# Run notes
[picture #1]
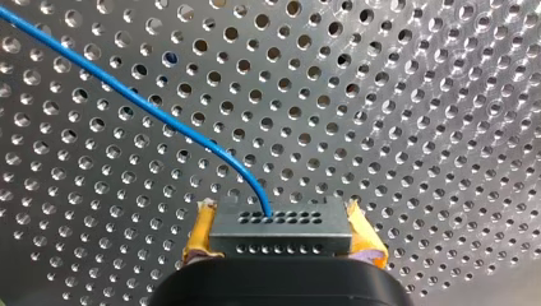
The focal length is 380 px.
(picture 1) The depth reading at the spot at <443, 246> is 12.2 inches.
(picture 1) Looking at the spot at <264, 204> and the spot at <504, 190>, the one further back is the spot at <504, 190>.
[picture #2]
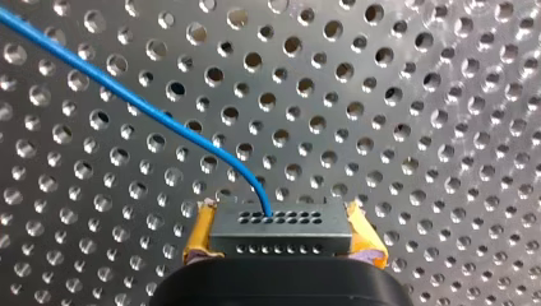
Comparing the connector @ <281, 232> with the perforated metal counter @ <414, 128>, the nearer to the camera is the connector.
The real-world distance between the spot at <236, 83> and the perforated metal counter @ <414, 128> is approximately 3.7 inches.
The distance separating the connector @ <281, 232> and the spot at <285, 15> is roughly 4.4 inches.
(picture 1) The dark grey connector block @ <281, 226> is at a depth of 4.4 inches.
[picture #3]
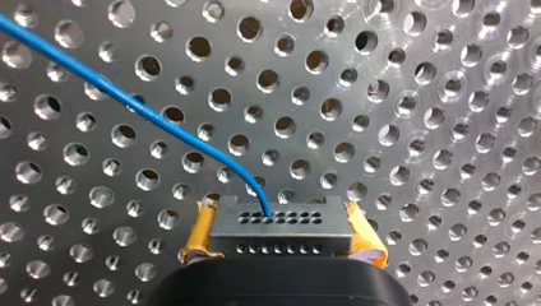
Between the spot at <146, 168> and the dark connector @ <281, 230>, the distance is 2.8 inches.
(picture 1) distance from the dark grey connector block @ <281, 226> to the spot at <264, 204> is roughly 0.4 inches
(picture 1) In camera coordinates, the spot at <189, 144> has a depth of 10.1 inches.
